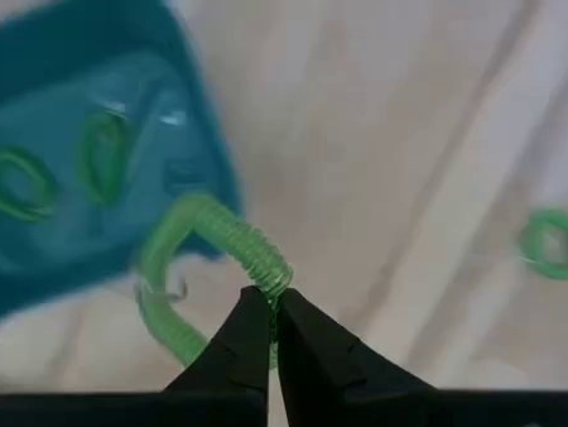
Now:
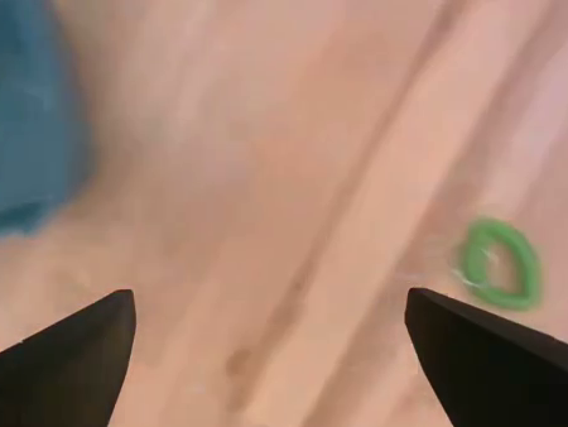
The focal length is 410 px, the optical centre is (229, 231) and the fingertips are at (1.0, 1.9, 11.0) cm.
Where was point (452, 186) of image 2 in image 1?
[511, 188]
